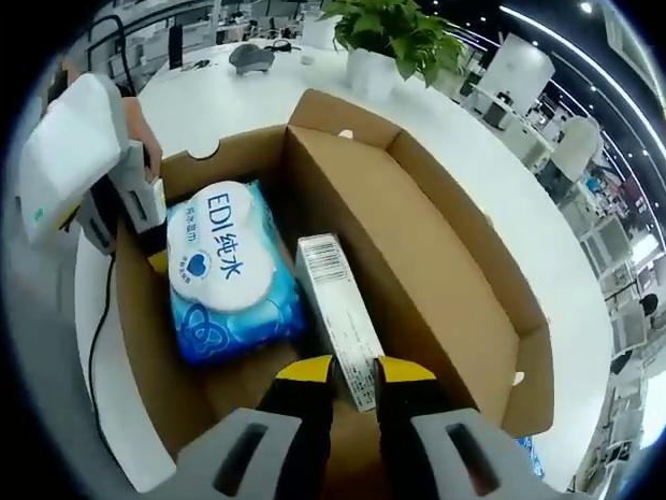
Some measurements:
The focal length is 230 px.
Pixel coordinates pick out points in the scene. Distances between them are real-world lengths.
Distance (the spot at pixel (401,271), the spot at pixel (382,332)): 0.044 m
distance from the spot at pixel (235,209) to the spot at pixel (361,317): 0.116 m
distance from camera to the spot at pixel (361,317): 0.123 m
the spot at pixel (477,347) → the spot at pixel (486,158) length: 0.555 m
